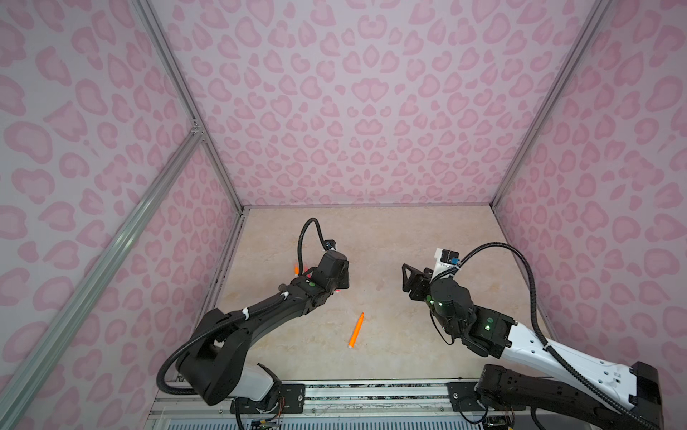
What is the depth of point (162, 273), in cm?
79.2
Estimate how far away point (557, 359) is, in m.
0.458
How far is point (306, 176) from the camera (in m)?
1.142
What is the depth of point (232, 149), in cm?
103.2
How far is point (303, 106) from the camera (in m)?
0.926
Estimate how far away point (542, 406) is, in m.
0.562
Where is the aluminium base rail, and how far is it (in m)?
(414, 395), 0.761 m
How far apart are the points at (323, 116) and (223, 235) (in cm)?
65.8
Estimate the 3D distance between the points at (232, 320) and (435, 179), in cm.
97.6
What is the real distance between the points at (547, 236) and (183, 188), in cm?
126.6
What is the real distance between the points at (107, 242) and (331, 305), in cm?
62.7
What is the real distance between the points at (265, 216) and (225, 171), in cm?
24.3
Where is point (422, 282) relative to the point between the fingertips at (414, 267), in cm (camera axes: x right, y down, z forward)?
-0.6, 2.0, -10.8
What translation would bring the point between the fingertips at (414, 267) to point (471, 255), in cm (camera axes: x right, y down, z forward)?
9.8, -4.6, -13.6
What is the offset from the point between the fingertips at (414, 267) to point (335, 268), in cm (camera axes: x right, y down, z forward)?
-21.5, -0.5, -5.7
